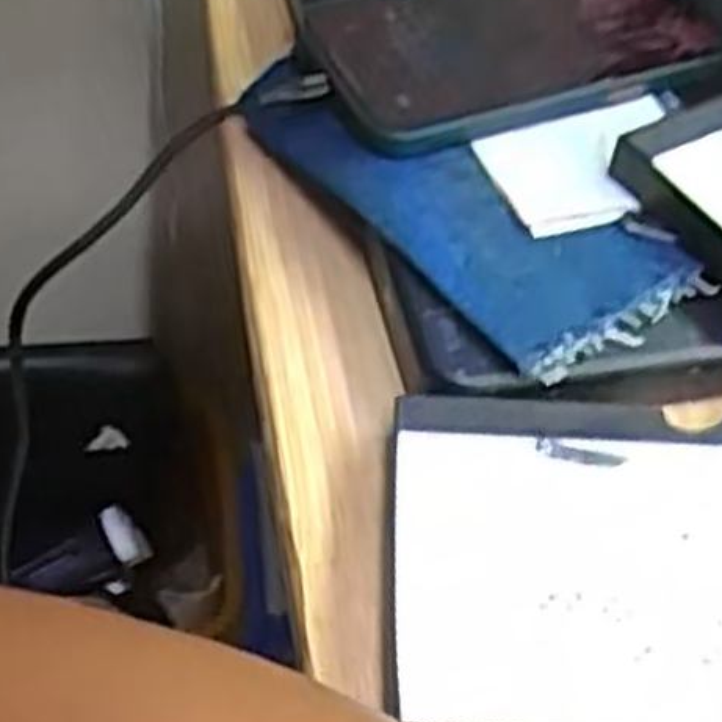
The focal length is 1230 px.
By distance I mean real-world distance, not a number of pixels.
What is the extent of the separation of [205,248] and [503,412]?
0.552 meters

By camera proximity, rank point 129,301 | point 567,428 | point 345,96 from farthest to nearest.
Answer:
point 129,301, point 345,96, point 567,428

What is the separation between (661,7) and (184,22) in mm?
412

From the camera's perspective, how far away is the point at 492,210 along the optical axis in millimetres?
395

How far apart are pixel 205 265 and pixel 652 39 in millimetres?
496

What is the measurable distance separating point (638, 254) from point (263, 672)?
193mm

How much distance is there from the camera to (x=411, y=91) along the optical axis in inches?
16.48

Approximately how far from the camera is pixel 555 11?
449mm

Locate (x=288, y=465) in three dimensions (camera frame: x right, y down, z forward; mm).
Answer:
(-20, 30, 351)

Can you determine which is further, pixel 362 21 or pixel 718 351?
pixel 362 21

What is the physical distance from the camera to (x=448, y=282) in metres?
0.373

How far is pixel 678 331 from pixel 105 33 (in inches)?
23.39

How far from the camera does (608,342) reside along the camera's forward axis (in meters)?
0.360

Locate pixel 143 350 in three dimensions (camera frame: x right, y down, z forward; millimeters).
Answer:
(-166, -7, 972)

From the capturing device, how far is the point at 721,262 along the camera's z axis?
378mm

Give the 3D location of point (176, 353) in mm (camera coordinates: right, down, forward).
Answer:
(-139, -5, 960)

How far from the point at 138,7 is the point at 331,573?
575 mm

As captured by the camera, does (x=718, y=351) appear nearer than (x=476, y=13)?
Yes

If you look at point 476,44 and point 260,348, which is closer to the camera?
point 260,348

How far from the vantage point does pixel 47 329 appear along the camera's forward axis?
98.2 centimetres

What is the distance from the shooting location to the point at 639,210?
0.391 metres

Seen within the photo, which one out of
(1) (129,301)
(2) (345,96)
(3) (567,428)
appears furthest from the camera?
(1) (129,301)

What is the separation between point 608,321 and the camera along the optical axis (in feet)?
1.180
